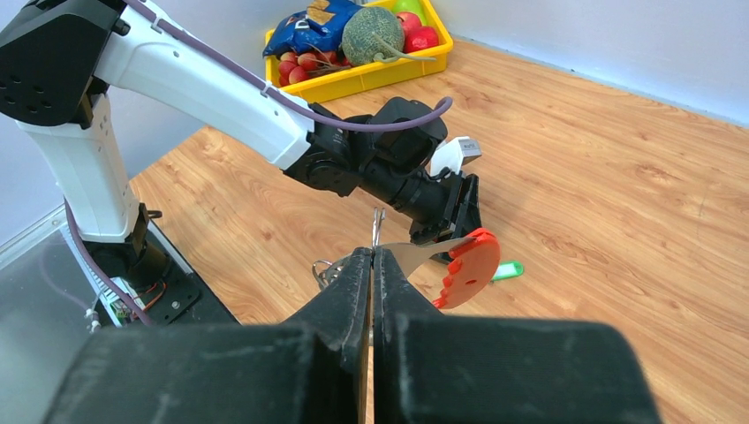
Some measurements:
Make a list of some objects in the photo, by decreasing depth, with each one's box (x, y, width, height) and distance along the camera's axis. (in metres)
red apple: [396, 11, 27, 25], 0.766 m
red apple: [298, 52, 22, 19], 0.754 m
blue snack bag: [262, 0, 101, 57], 0.749 m
yellow plastic basket: [266, 0, 188, 102], 0.741 m
red apple: [404, 26, 35, 28], 0.736 m
green melon: [341, 6, 94, 60], 0.691 m

